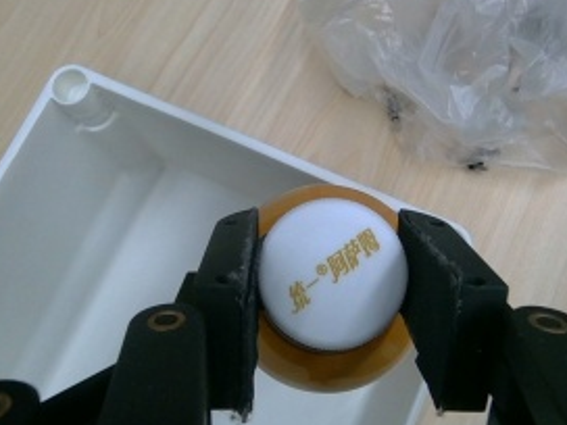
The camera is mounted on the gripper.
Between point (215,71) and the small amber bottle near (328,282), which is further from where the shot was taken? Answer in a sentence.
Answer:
I'd go with point (215,71).
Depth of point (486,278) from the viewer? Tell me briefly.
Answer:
Estimated at 73 mm.
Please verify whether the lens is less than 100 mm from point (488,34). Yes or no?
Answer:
No
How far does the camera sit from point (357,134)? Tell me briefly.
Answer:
270 mm or so.
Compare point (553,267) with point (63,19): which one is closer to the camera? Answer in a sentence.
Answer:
Point (553,267) is nearer.
